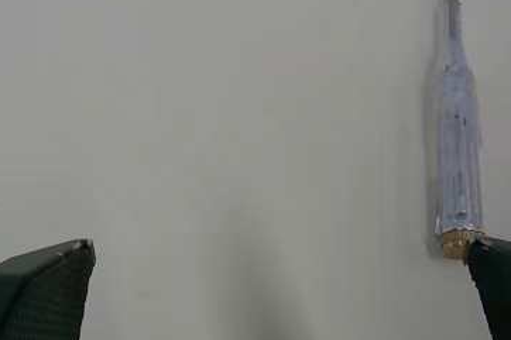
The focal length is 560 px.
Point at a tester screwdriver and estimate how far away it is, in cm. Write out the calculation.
Location: (458, 170)
Edges: (437, 107), (476, 106)
Apparent size = √((476 − 437)² + (107 − 106)²) = 39 px
Real size ≈ 1.3 cm
Distance = focal length × real size ÷ apparent size = 560 × 1.3 ÷ 39 = 18.7 cm
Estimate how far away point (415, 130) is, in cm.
19.1
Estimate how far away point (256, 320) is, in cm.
16.4
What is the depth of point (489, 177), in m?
0.182
